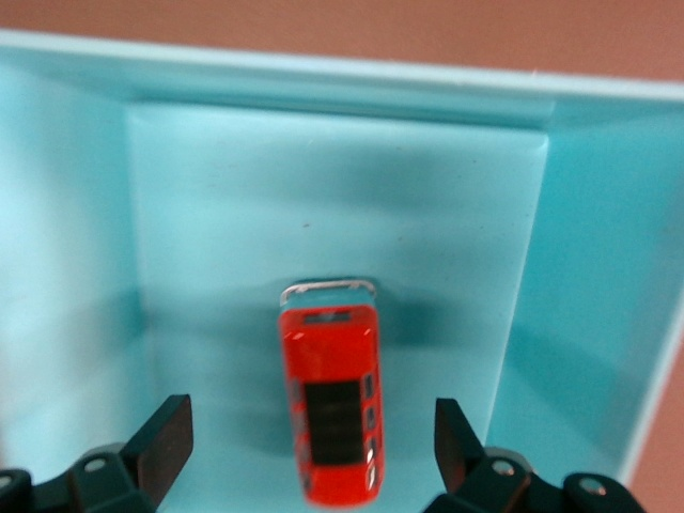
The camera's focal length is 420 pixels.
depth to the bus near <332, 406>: 197 mm.
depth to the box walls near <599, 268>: 179 mm.
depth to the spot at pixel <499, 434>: 256 mm.
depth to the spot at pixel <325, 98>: 180 mm.
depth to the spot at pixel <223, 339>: 250 mm.
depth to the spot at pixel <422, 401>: 265 mm.
